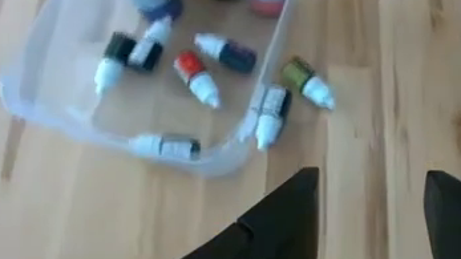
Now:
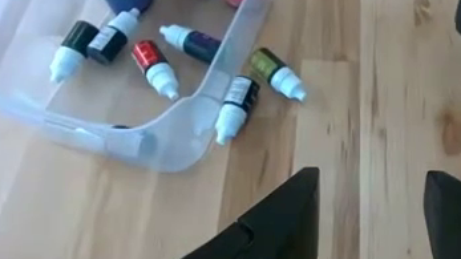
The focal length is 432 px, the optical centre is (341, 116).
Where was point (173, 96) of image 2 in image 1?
[216, 105]
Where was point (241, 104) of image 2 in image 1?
[277, 113]
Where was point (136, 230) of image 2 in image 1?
[190, 230]
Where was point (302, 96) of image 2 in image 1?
[331, 104]
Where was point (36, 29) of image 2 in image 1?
[73, 38]
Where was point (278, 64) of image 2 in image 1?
[309, 74]
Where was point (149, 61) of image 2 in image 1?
[192, 72]
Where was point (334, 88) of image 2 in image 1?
[359, 93]
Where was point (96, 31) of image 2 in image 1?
[134, 42]
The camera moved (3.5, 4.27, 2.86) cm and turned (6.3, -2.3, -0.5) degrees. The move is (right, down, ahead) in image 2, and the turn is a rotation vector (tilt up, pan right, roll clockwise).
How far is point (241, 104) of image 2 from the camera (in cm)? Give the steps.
Match in image 1: (277, 113)
Lens distortion: small
Without the rotation = (277, 113) rotated by (-6.3, 2.3, 0.5) degrees = (294, 160)
Shift in y = 160 - 104 = 56 px
Pixels from centre = 160 - 116 = 44 px
Depth = (focal length × move down - pixels from centre × move ahead) / shift = (432 × 4.27 - 44 × 2.86) / 56 = (1844.64 - 125.84) / 56 = 1718.8 / 56 = 30.7 cm
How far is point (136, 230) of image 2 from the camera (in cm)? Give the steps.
Match in image 1: (190, 230)
Lens distortion: small
Without the rotation = (190, 230) rotated by (-6.3, 2.3, 0.5) degrees = (203, 279)
Shift in x = 203 - 136 = 67 px
Pixels from centre = 203 - 341 = -138 px
Depth = (focal length × move right - pixels from centre × move ahead) / shift = (432 × 3.5 - (-138) × 2.86) / 67 = (1512 - (-394.68)) / 67 = 1906.68 / 67 = 28.5 cm
